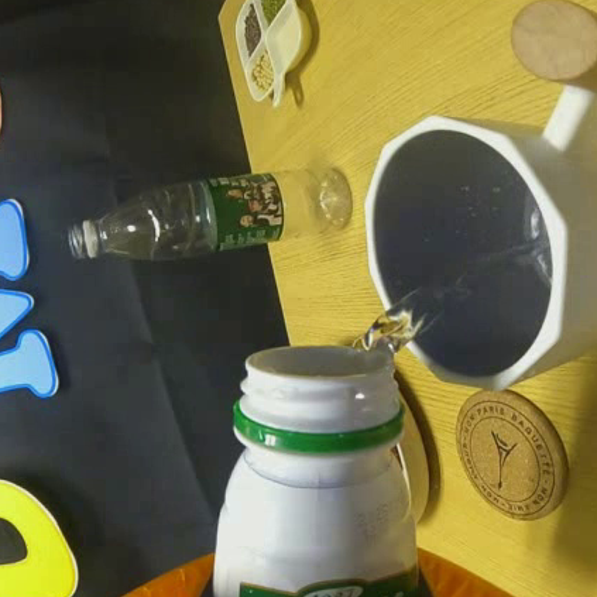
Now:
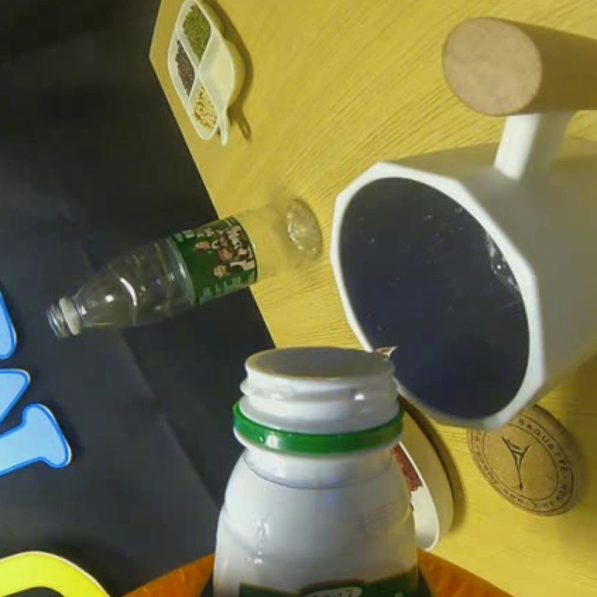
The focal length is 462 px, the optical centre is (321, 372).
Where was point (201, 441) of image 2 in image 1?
[189, 395]
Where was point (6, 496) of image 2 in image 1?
out of view
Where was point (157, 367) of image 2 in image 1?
[160, 315]
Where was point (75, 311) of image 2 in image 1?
[96, 235]
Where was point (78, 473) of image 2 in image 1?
[60, 405]
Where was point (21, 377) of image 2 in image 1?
[25, 301]
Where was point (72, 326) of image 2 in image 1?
[90, 249]
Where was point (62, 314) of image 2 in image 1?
[83, 235]
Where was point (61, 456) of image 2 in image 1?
[47, 386]
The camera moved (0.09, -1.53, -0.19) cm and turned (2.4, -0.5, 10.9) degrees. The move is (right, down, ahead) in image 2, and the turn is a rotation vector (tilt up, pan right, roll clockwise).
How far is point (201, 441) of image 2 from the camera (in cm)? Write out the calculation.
Match in image 1: (189, 395)
Lens distortion: too large to triangulate
Estimated depth ≈ 68.0 cm
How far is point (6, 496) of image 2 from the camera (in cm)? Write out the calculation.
Match in image 1: out of view, so can't triangulate
Estimated depth ≈ 59.4 cm
